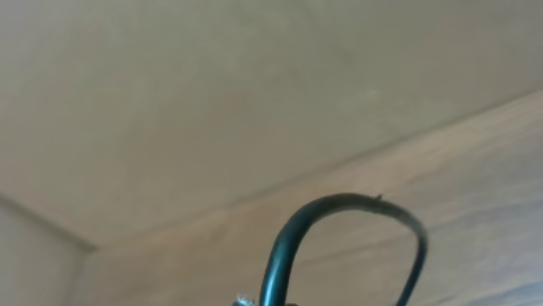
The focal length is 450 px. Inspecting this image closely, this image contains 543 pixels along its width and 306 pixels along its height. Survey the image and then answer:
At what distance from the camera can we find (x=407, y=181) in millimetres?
643

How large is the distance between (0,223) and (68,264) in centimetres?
19.1

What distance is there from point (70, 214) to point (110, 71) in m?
0.50

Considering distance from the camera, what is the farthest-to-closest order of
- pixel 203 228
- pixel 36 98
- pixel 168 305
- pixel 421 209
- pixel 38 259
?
pixel 38 259, pixel 203 228, pixel 168 305, pixel 36 98, pixel 421 209

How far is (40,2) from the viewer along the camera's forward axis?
590mm

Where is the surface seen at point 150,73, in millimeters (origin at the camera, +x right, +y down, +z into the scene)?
(-176, -116, 660)

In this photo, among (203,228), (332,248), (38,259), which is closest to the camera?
(332,248)

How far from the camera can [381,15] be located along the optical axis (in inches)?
21.29

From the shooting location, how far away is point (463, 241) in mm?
539

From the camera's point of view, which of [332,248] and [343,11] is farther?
[332,248]

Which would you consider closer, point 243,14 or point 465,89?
point 243,14

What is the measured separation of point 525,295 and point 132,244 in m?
0.84

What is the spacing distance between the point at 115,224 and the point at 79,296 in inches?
8.20

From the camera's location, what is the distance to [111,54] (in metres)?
0.64

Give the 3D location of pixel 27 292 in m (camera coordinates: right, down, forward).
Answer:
(-0.558, 0.319, 1.022)

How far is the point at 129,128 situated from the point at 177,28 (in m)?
0.24

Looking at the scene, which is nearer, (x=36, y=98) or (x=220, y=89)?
(x=220, y=89)

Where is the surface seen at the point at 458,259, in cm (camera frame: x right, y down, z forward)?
(22.3, 12.7, 53.0)

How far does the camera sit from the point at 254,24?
0.57 m

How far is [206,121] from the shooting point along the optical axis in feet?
2.38

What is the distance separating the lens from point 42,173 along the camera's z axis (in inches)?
35.64

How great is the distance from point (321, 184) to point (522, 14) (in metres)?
0.38

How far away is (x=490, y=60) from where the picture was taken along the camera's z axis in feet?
1.86
